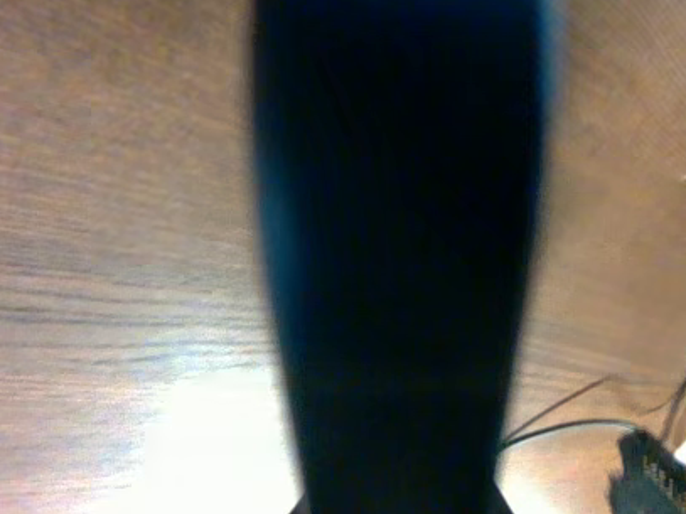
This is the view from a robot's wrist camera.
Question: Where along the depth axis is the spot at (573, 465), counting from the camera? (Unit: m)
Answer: 0.456 m

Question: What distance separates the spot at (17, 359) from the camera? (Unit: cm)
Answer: 20.3 cm

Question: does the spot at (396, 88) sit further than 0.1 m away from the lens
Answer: Yes

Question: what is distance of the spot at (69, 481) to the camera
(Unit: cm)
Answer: 23.5 cm

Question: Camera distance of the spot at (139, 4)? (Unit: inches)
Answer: 6.6 in

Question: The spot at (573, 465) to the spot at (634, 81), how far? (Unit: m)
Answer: 0.334 m

